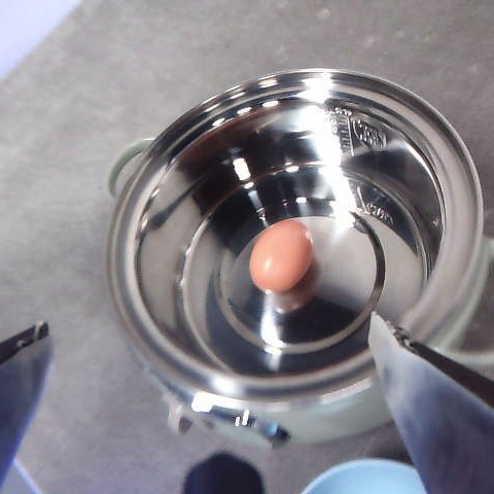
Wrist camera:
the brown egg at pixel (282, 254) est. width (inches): 1.6
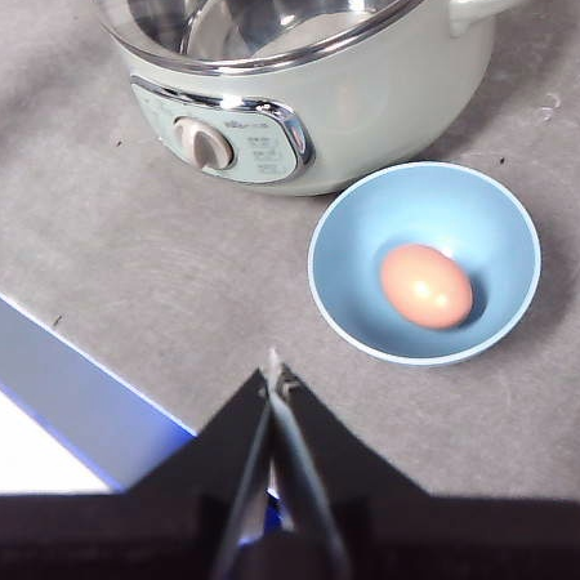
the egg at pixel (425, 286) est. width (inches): 2.2
